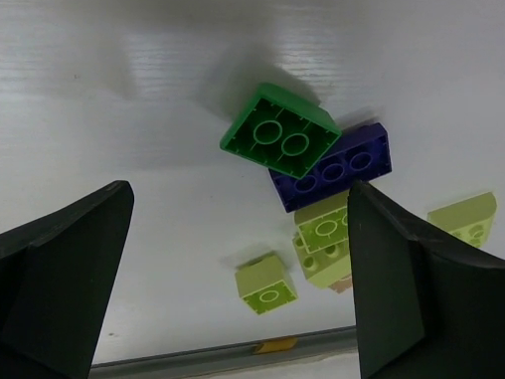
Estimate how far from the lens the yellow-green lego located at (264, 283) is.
250mm
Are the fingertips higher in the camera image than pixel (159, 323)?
Yes
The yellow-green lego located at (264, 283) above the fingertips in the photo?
No
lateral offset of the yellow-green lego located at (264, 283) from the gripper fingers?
Right by 21mm
